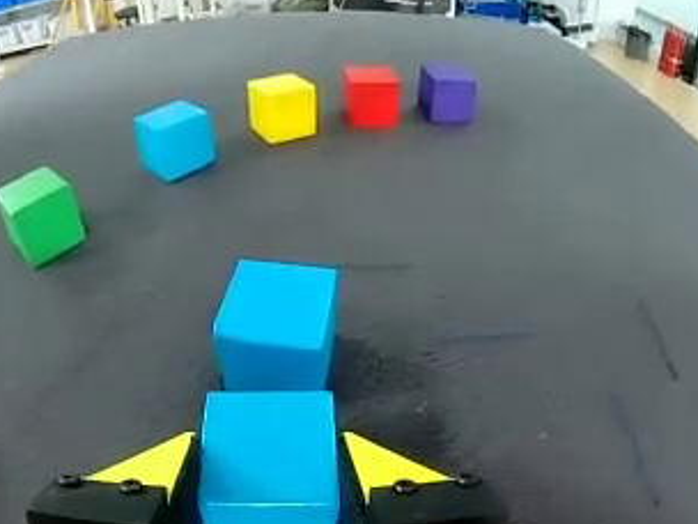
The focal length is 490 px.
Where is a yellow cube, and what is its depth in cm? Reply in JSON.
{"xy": [283, 102], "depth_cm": 26.1}
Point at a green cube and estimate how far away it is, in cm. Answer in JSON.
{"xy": [37, 210], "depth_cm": 18.6}
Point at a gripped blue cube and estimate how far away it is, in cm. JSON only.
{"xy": [267, 442], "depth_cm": 9.7}
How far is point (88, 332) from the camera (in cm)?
16.6
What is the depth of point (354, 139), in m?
0.273
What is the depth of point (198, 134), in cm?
24.2
